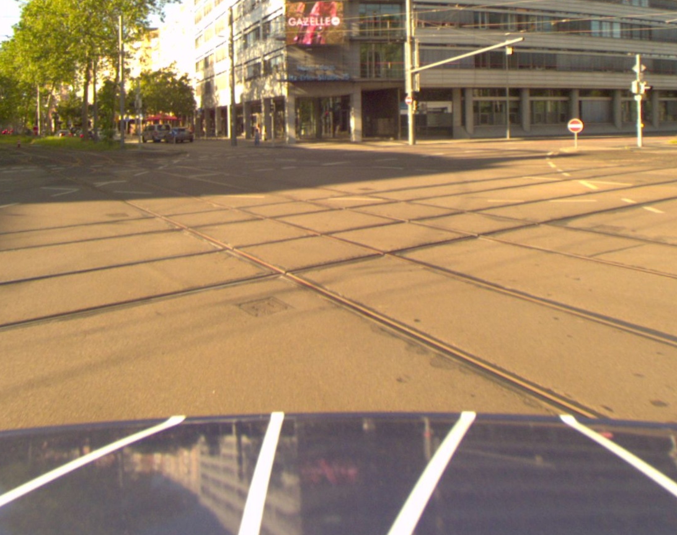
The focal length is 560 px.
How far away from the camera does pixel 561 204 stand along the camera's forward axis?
505 inches

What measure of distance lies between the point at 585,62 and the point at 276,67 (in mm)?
27811

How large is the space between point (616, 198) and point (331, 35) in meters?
32.0

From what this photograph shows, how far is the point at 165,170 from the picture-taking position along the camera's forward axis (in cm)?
2071

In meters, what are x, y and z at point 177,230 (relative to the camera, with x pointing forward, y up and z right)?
(9.12, 0.59, -2.66)

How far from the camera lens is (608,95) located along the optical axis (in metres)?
54.6

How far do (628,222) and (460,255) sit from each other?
4.37 meters

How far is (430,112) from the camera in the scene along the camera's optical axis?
153 feet

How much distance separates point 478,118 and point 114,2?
101ft

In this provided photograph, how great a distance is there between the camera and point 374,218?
35.3ft

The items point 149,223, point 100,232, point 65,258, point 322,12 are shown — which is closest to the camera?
point 65,258

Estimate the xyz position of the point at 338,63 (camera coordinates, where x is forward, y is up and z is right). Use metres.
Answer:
(42.52, 15.91, 0.00)

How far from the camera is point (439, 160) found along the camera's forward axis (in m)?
25.8

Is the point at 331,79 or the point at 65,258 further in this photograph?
the point at 331,79

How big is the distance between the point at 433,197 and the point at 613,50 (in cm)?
4822

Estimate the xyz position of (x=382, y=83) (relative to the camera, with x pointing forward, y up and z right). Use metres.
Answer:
(43.91, 14.63, 3.45)

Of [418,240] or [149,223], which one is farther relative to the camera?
[149,223]

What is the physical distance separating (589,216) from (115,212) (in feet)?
29.9

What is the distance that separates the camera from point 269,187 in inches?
589

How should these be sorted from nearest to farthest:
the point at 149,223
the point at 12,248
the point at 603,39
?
the point at 12,248 → the point at 149,223 → the point at 603,39

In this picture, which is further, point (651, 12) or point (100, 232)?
point (651, 12)

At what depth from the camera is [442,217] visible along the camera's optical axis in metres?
11.1

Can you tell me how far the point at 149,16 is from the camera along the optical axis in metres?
43.4
